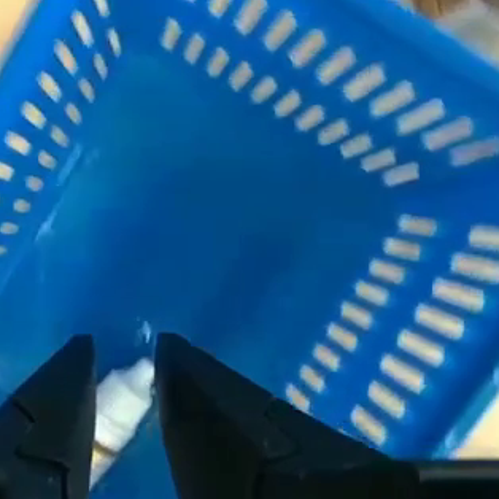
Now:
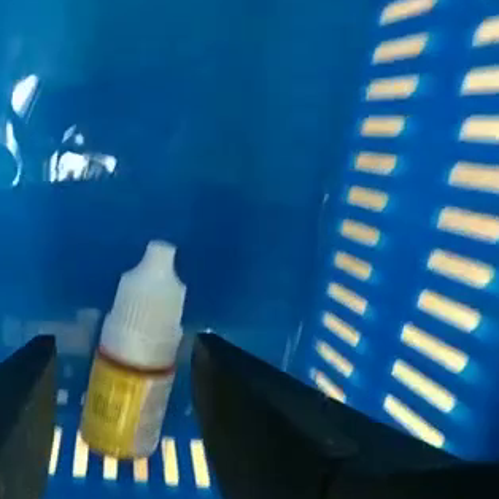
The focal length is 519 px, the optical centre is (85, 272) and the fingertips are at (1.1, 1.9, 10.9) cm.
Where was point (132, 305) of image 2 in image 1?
[113, 398]
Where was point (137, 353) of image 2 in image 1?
[104, 436]
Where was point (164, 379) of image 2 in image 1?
[113, 457]
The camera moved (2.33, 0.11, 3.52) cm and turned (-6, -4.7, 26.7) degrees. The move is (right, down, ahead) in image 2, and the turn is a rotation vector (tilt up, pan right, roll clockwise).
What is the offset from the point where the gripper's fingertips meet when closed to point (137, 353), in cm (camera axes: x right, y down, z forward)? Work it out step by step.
Same point in image 1: (104, 436)
Lens distortion: small
With the camera's turn undone = (104, 436) rotated by (6, 4.7, -26.7) degrees = (203, 346)
Shift in x = 203 - 137 = 66 px
Pixels from centre = 203 - 85 = 118 px
Depth = (focal length * move right - pixels from centre * move ahead) / shift = (519 * 2.33 - 118 * 3.52) / 66 = (1209.27 - 415.36) / 66 = 793.91 / 66 = 12.0 cm
Right of the camera = (x - centre x) * depth / focal length = (137 - 85) * 12.0 / 519 = 1.2 cm
Down from the camera = (y - centre y) * depth / focal length = (353 - 272) * 12.0 / 519 = 1.9 cm
Offset = (right, down, depth) - fingertips = (1.2, 1.9, 12.0) - (1.1, 1.9, 10.9) = (0.1, 0.0, 1.1) cm
Between the fingers? maybe
